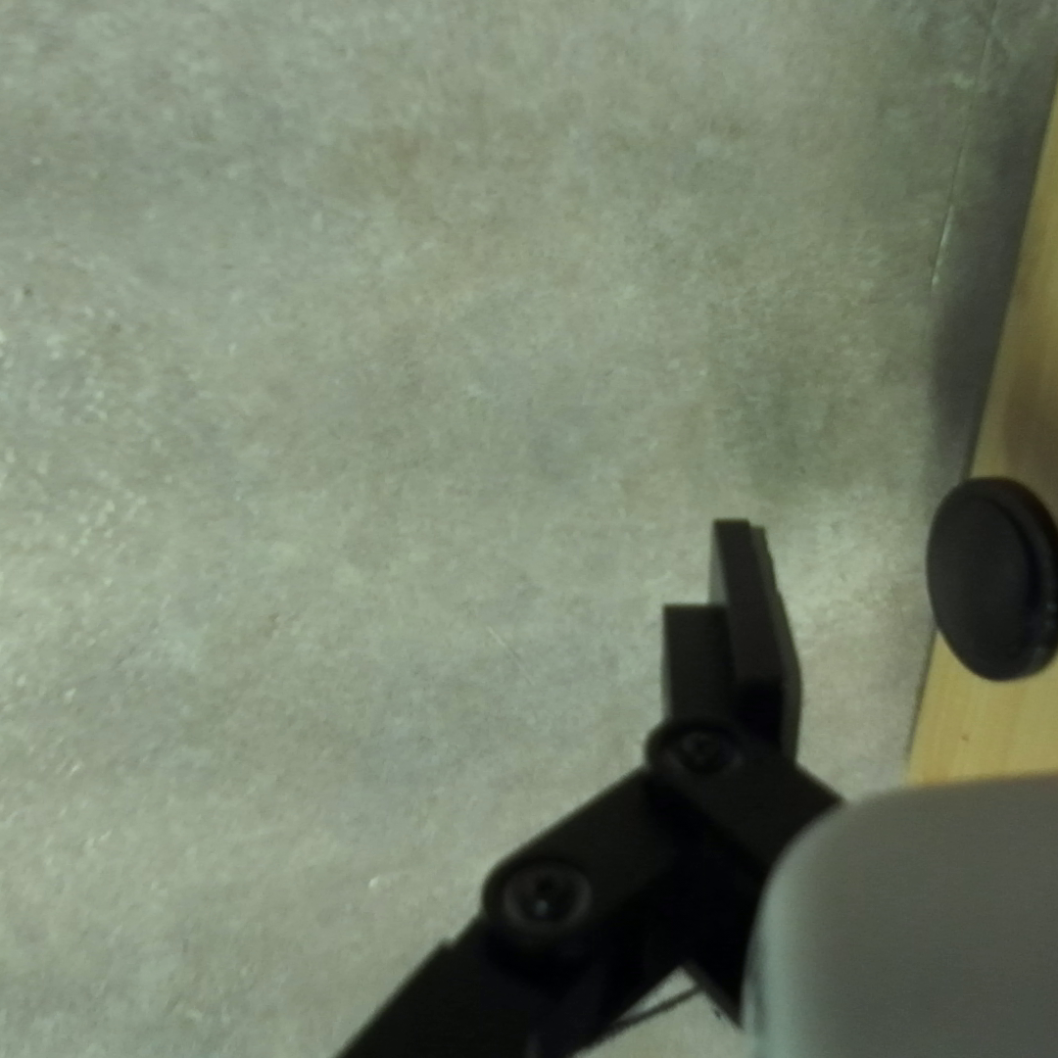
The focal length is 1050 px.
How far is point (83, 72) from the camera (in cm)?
13.5
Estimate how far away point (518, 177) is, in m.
0.16
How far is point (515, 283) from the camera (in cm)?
16.4
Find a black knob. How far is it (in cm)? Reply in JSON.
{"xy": [1012, 538], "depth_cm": 15.6}
